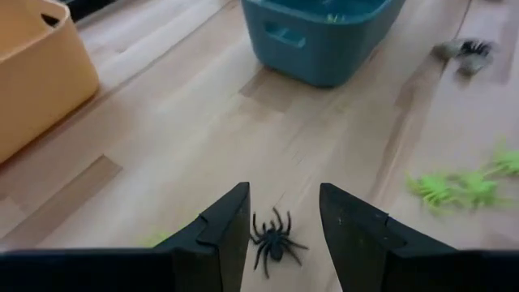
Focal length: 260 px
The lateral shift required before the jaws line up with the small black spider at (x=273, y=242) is 0.4 centimeters to the left.
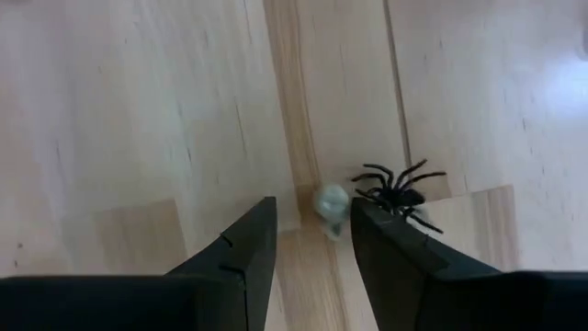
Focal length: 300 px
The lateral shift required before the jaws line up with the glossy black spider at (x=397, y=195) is 2.9 centimeters to the right.
